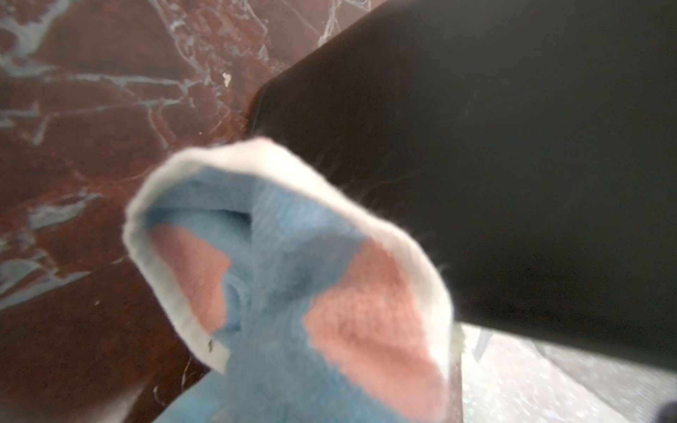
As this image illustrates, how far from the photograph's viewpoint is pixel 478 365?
1.400 ft

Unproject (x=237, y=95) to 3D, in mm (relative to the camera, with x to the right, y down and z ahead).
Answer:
(-52, -56, 124)

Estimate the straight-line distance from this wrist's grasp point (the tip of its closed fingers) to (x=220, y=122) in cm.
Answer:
11.0

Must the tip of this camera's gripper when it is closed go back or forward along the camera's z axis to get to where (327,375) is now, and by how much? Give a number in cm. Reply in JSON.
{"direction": "back", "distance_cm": 4.8}

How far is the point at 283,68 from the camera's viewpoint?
14.4 centimetres

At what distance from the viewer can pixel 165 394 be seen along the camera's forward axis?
98 millimetres

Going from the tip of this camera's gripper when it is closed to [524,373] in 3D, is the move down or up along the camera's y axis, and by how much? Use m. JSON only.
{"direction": "down", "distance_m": 0.197}

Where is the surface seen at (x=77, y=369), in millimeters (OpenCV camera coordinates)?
(-89, 51, 81)

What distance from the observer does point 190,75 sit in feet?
0.356

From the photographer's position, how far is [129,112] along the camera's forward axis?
0.093 m

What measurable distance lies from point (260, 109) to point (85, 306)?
0.340 ft

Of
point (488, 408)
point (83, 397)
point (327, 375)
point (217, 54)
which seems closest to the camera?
point (327, 375)

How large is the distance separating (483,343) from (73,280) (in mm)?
531

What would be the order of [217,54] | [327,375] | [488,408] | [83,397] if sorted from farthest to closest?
1. [488,408]
2. [217,54]
3. [83,397]
4. [327,375]

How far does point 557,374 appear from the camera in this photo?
0.356 m

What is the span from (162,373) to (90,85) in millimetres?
107

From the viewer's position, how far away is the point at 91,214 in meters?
0.085

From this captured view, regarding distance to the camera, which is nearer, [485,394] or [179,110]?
[179,110]

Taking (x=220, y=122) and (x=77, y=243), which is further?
(x=220, y=122)

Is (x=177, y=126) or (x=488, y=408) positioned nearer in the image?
(x=177, y=126)

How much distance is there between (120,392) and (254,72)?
0.146 m

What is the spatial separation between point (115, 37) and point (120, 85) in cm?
1.7

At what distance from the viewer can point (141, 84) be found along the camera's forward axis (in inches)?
3.76

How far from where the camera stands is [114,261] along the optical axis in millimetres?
88

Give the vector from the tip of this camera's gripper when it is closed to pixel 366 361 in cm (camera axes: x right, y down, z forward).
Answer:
(0.6, -2.2, -4.7)

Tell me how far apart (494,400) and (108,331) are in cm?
55.5

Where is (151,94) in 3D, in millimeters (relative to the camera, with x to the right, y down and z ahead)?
(-77, -45, 98)
